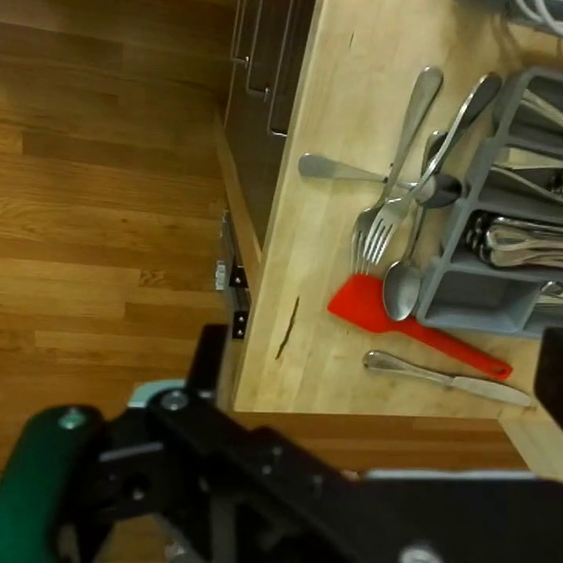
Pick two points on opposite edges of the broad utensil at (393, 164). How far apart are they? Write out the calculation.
Actual size ~ 20.0 cm
Opposite edges: (354, 272), (429, 67)
Size in the image = sqrt((429 - 354)**2 + (272 - 67)**2) = 218 px
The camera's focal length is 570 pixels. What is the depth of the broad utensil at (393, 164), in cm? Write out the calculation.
Depth = focal length * actual size / size in the image = 570 * 20.0 / 218 = 52.3 cm
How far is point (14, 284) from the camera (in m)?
1.535
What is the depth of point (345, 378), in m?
0.655
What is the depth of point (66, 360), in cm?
169.3
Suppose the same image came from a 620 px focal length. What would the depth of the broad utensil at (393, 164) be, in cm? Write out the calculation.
Depth = focal length * actual size / size in the image = 620 * 20.0 / 218 = 56.9 cm
